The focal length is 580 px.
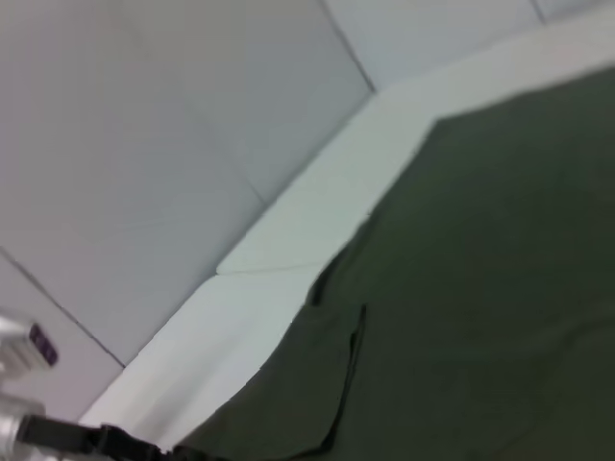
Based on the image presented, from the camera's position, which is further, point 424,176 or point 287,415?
point 424,176

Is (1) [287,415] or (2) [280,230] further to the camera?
(2) [280,230]

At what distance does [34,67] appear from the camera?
0.908m

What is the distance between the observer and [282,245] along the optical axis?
0.942m

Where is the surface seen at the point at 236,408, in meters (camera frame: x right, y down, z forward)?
(-0.080, 0.185, 0.611)

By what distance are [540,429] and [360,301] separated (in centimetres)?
28.6

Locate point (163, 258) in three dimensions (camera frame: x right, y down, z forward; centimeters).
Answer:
(-25.8, 4.7, 100.9)

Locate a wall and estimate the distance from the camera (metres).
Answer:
(145, 145), 1.009 metres

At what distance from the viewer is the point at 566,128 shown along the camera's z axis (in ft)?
2.197

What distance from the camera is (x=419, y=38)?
120.2 centimetres

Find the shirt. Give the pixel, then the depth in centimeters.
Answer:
[480,287], 52.5 centimeters

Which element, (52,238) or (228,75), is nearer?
(52,238)

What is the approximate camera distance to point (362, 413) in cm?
48.7

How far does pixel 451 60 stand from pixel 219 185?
1.763 feet

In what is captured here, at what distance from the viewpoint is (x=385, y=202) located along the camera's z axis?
2.638 ft

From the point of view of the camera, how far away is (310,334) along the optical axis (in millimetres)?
631

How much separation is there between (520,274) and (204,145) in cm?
71.7

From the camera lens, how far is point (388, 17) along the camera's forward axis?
47.70 inches

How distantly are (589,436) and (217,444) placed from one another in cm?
36.2
